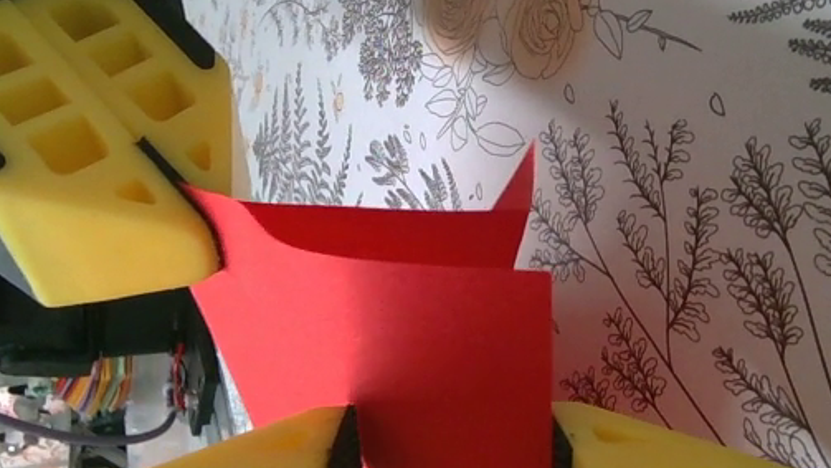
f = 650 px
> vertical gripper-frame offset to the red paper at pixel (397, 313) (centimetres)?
up 2.0 centimetres
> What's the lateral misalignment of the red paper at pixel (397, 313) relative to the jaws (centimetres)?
left 0.7 centimetres
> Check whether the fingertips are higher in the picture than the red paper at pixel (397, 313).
no
